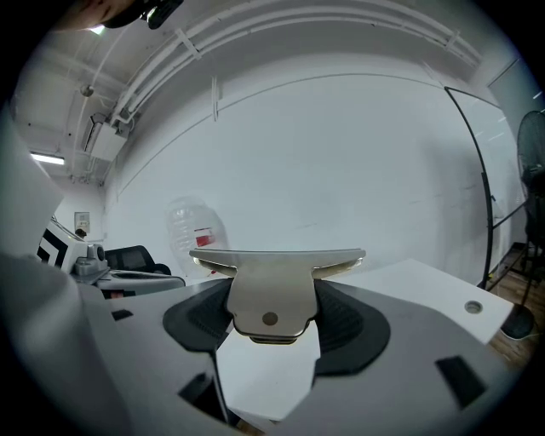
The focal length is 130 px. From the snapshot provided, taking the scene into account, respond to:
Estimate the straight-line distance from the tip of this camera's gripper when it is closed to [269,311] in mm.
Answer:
38

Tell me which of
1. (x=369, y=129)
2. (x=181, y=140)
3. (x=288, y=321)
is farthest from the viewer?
(x=181, y=140)

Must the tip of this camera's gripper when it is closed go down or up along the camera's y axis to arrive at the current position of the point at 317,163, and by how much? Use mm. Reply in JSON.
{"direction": "up", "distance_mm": 364}

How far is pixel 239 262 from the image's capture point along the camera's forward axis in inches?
3.95

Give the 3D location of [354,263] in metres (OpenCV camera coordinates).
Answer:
(0.077, 0.045, 0.108)

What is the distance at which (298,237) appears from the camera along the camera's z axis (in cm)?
72.7

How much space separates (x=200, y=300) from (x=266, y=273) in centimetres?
5.0

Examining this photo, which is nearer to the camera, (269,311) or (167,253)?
(269,311)

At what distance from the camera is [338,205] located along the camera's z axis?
0.670 m

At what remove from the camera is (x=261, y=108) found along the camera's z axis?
792 mm

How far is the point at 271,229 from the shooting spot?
2.517 ft

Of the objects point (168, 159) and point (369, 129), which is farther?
point (168, 159)

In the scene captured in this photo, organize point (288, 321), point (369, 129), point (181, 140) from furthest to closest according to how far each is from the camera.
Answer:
1. point (181, 140)
2. point (369, 129)
3. point (288, 321)

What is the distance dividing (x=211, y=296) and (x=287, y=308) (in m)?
0.046

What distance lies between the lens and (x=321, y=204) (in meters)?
0.695

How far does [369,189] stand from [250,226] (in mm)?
739

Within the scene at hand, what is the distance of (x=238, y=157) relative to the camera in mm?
828

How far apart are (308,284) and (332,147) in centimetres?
81.8

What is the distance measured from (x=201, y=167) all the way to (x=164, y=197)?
0.554 m

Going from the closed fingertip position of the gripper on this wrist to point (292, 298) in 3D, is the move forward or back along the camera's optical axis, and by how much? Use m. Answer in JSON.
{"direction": "back", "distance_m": 0.031}

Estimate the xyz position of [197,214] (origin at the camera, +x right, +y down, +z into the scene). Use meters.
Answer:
(-0.457, -0.018, 0.704)

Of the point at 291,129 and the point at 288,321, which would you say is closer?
the point at 288,321

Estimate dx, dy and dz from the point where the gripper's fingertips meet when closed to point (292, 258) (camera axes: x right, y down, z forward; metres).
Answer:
(0.023, -0.018, 0.000)

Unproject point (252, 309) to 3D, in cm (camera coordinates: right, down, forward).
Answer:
(-1.4, 5.8, 7.0)

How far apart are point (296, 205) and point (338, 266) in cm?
63.8

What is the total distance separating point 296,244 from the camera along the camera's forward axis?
2.391 feet

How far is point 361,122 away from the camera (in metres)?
0.621
